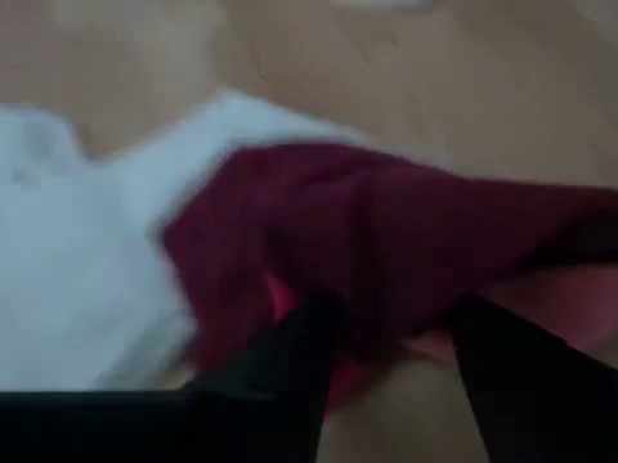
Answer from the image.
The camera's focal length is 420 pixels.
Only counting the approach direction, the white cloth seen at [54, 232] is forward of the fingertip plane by 5.4 cm.
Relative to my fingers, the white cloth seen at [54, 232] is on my left.
